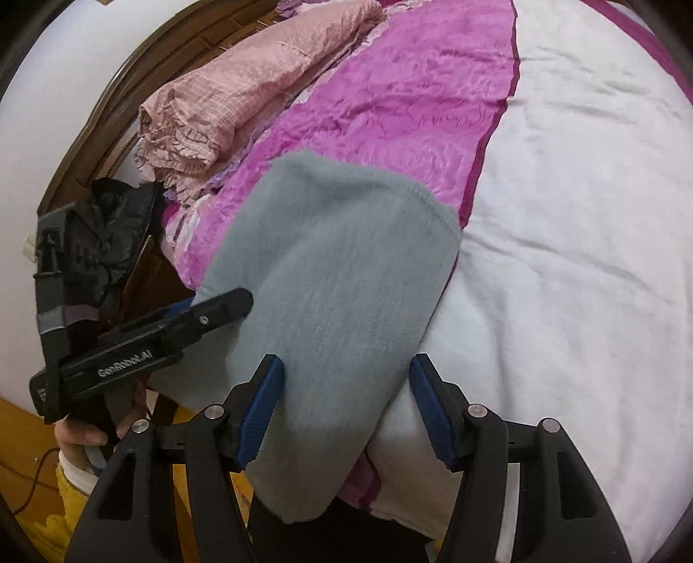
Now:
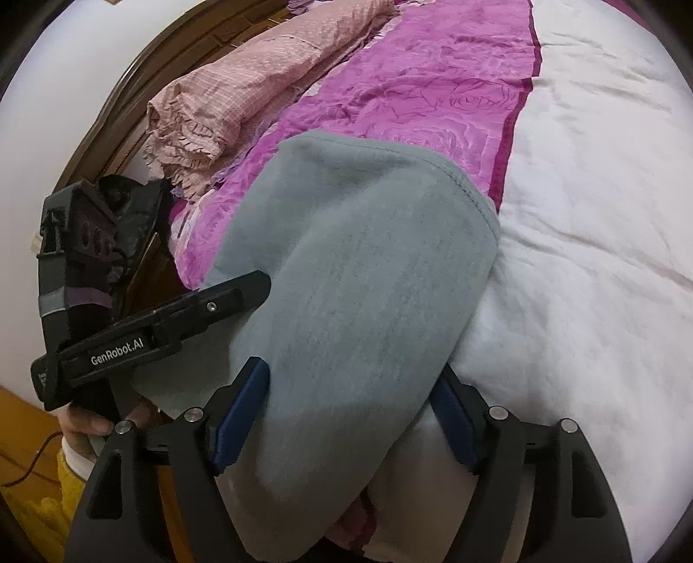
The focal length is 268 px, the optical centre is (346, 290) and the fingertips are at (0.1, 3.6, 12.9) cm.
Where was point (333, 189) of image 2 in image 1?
[320, 204]
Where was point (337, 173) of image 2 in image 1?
[324, 190]
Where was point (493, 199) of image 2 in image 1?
[464, 212]
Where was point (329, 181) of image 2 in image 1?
[317, 197]
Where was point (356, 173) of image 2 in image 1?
[340, 192]
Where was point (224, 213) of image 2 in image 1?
[224, 218]
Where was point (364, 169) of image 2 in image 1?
[347, 189]
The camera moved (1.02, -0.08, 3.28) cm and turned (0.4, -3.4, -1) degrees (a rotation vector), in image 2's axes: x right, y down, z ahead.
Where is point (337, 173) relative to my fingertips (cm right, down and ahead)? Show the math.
Same point in image 1: (324, 190)
Lens distortion: too large to triangulate
Depth ≈ 12.0 cm
Right of the camera ≈ -0.4 cm
Down from the camera ≈ -5.6 cm
Offset = (right, down, depth) - fingertips = (-0.4, -5.6, 12.0) - (0.1, 3.6, 12.9) = (-0.5, -9.2, -0.9) cm
If I closed now, would that point be between the fingertips? no
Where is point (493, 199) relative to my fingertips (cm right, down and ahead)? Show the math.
Same point in image 1: (464, 212)
Lens distortion: too large to triangulate
Depth ≈ 10.9 cm
Right of the camera ≈ 7.1 cm
Down from the camera ≈ -4.3 cm
Offset = (right, down, depth) - fingertips = (7.1, -4.3, 10.9) - (0.1, 3.6, 12.9) = (7.0, -7.9, -2.0) cm
If I closed now, would that point be between the fingertips? no
